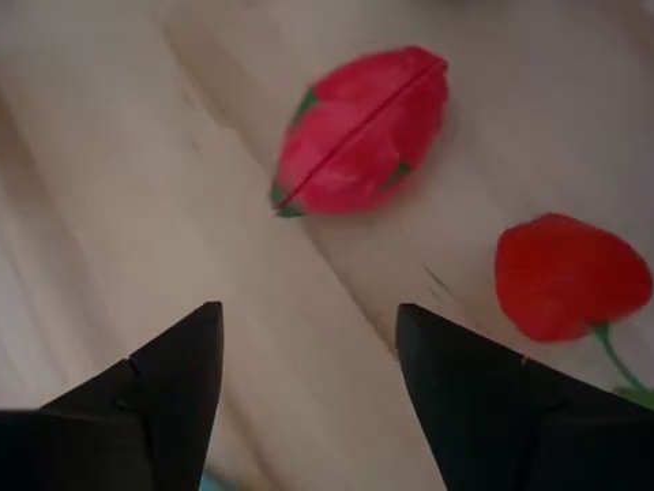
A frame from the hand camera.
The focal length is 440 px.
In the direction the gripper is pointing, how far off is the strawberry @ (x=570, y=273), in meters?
0.020 meters
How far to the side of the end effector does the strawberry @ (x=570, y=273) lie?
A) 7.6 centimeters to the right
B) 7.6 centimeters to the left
A
